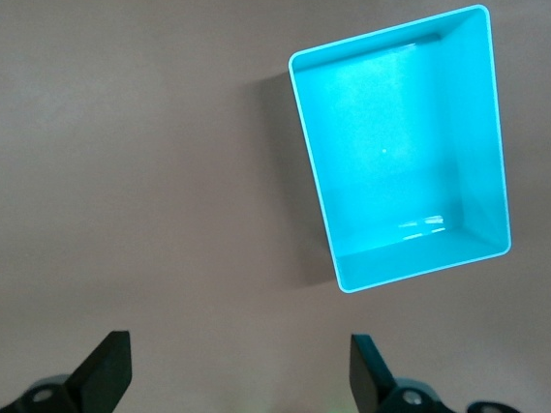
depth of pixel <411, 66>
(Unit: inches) It's about 21.4 inches away.
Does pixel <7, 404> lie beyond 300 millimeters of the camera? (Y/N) Y
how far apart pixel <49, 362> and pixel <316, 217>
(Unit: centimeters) About 52.2 centimeters, straight-line.
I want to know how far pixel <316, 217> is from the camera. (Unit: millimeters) Pixel <316, 217> sits about 594 millimeters away.
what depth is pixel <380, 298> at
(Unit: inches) 24.9 inches or so.
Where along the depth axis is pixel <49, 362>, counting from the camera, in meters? Depth: 0.635 meters.
